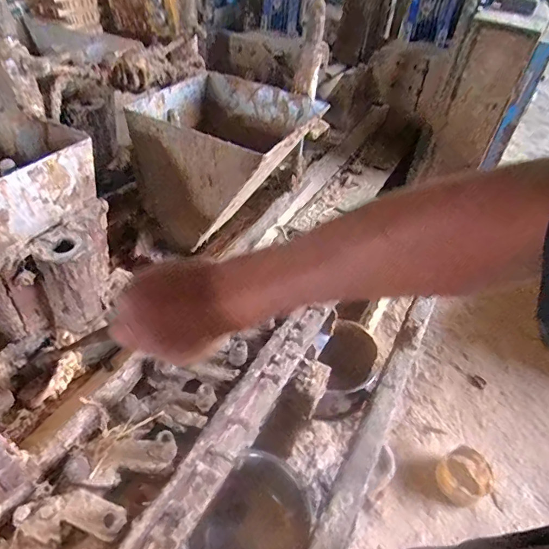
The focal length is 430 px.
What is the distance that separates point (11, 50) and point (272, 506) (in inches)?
28.76

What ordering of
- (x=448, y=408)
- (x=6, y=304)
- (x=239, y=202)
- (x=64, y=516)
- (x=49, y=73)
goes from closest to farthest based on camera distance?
(x=64, y=516)
(x=6, y=304)
(x=49, y=73)
(x=239, y=202)
(x=448, y=408)

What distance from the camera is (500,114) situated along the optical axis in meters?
0.899

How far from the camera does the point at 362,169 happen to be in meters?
0.984

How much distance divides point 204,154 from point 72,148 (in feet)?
0.503

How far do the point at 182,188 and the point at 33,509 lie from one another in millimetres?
417

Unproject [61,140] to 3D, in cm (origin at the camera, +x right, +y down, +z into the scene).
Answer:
(-26.3, -16.5, 53.2)

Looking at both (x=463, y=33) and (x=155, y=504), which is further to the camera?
(x=463, y=33)

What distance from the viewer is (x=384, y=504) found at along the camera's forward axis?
1403mm

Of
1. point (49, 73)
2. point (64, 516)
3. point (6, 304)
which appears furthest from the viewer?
point (49, 73)

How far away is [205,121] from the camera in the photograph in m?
0.727

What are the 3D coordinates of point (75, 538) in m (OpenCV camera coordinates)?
(-0.187, 0.248, 0.406)

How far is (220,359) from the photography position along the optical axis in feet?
1.802

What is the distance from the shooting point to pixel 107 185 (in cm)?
80.8

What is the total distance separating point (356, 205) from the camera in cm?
90.8

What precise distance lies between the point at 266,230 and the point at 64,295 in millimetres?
382

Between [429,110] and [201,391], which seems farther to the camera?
[429,110]

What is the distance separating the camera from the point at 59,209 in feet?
1.628

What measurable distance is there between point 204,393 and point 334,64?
1.301m

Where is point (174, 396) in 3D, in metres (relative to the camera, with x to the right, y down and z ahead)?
(-0.117, 0.142, 0.502)

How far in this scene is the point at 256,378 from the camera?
527 mm

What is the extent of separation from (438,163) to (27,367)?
2.963 ft
